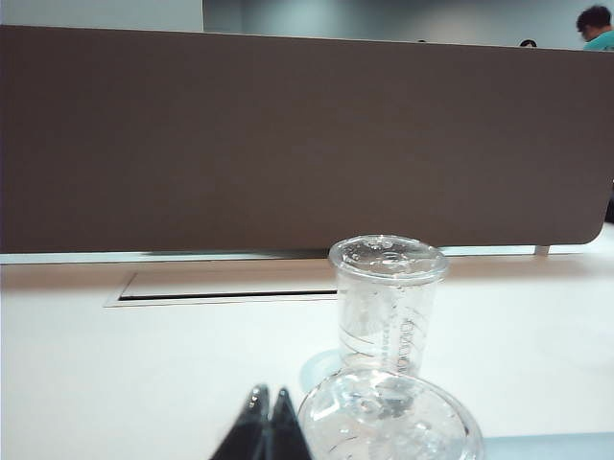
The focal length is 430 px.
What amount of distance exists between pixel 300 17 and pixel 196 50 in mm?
2440

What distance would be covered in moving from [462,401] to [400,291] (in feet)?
0.543

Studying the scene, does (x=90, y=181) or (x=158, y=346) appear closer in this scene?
(x=158, y=346)

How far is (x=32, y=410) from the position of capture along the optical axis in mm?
390

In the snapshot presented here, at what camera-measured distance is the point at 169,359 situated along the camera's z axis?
1.540 feet

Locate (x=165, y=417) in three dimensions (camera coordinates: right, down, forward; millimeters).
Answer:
(-132, 165, 387)

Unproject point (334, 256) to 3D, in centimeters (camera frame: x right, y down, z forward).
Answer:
(1.6, 2.1, 36.0)

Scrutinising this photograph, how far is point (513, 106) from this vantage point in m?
0.682

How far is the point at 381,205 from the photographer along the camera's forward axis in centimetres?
71.8

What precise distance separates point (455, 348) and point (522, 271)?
0.305 m

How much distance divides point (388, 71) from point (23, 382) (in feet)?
1.921

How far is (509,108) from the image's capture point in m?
0.682

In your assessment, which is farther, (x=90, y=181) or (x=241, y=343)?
(x=90, y=181)

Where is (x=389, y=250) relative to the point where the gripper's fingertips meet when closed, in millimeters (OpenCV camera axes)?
(72, -21, 272)

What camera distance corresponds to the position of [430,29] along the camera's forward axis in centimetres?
285.5

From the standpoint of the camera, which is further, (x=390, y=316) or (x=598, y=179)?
(x=598, y=179)

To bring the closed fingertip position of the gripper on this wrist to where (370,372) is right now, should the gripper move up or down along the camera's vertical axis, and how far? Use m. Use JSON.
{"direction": "down", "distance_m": 0.048}

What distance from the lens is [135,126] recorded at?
2.039 feet

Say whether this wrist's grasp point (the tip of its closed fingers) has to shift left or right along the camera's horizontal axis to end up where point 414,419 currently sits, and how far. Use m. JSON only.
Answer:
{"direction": "right", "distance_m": 0.062}

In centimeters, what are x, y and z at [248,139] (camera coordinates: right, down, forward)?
(-9.8, -13.7, 64.7)

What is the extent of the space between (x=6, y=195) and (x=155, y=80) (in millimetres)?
280

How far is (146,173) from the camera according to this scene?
648 mm

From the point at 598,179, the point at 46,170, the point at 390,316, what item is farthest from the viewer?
the point at 598,179

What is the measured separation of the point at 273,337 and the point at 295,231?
238mm

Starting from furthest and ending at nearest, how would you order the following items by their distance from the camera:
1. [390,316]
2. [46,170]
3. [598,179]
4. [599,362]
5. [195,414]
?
[598,179], [46,170], [599,362], [195,414], [390,316]

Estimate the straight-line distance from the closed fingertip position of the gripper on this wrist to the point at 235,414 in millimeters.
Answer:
329

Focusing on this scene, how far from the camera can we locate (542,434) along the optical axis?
13.58 inches
